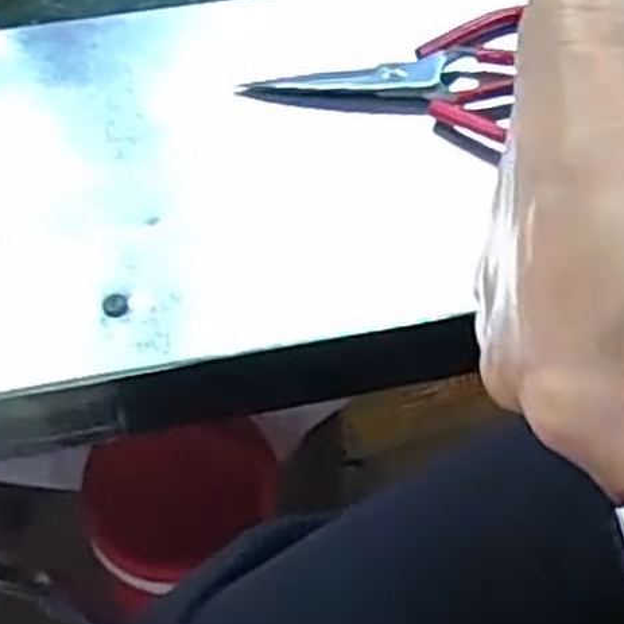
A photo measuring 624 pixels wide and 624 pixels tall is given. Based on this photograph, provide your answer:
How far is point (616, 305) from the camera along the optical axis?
0.208m

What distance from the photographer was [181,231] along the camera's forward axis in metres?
0.493

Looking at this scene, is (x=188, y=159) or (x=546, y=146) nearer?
(x=546, y=146)

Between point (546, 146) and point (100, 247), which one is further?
point (100, 247)

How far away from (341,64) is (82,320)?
0.187 metres

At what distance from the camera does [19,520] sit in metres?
0.749

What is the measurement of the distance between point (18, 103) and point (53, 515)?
335mm

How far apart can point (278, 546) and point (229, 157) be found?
201 mm

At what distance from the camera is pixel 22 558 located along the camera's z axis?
2.505 ft

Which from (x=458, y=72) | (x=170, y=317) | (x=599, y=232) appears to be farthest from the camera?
(x=458, y=72)

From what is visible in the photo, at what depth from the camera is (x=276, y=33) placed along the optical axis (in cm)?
55.0

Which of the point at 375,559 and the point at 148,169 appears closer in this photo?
the point at 375,559

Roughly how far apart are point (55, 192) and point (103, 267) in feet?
0.178

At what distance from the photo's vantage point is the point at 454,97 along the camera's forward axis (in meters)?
0.513

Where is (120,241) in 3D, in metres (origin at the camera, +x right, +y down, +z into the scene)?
(-0.090, -0.034, 0.492)

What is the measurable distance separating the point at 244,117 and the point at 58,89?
10.3 centimetres

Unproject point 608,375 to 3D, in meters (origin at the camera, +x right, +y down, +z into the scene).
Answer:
(0.064, 0.014, 0.217)

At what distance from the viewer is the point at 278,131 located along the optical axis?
20.37 inches

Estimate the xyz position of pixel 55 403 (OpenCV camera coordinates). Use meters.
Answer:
(-0.110, 0.039, 0.459)

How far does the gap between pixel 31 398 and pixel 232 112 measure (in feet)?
0.571

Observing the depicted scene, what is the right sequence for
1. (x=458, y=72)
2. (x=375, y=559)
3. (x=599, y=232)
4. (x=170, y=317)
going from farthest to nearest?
(x=458, y=72) > (x=170, y=317) > (x=375, y=559) > (x=599, y=232)

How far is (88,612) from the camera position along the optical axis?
32.35 inches

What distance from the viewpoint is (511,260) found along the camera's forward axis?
236mm
